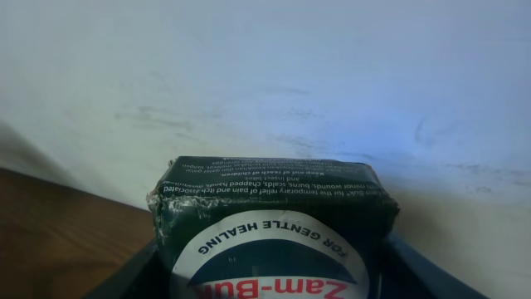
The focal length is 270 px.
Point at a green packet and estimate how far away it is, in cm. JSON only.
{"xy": [274, 225], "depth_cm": 6.5}
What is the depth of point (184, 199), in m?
0.07
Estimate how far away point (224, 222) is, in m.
0.07
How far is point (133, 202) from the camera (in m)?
0.34
